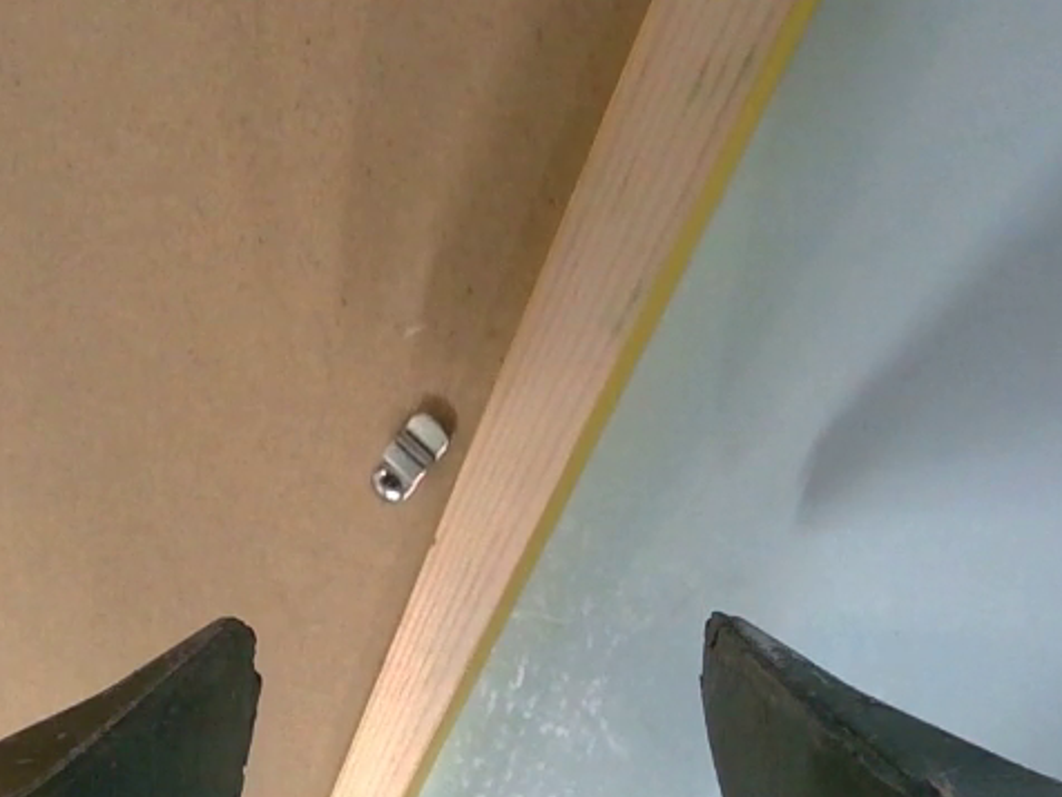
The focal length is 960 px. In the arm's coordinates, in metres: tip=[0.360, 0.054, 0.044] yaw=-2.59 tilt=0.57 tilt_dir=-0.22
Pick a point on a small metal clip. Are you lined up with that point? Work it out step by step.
Small metal clip: at (416, 447)
Where the gripper would land: (526, 574)
Offset right in the image ≈ -0.023 m
Offset up in the image ≈ 0.018 m
Image right, in the arm's axes = (cos(yaw), sin(yaw)) = (cos(-2.59), sin(-2.59)) = (-0.852, -0.524)
Image up, in the arm's axes = (-sin(yaw), cos(yaw)) = (0.524, -0.852)
Move = offset right × image right + offset up × image up = -0.023 × (-0.852, -0.524) + 0.018 × (0.524, -0.852) = (0.029, -0.003) m
Goal = tip + move = (0.360, 0.054) + (0.029, -0.003) = (0.389, 0.051) m
Length of the move = √(0.029² + (-0.003)²) = 0.029 m
Lined up (within 0.02 m)? 0.029 ≥ 0.02, so no
